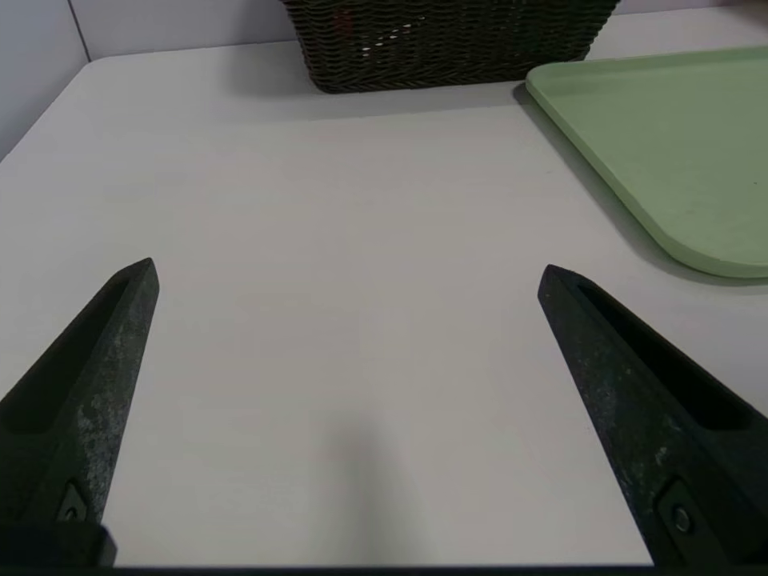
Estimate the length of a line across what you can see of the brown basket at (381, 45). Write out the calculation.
Real size ~ 23.7 cm
Edge pixels: (302, 46), (589, 46)
Size in the image = 589 - 302 = 287 px
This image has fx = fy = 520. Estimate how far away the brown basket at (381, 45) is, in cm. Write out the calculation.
Depth = focal length * real size / size in the image = 520 * 23.7 / 287 = 42.9 cm
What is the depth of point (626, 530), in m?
0.167
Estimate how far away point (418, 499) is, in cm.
18.1
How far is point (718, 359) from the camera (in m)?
0.213
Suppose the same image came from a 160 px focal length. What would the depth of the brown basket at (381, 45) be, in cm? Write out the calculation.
Depth = focal length * real size / size in the image = 160 * 23.7 / 287 = 13.2 cm
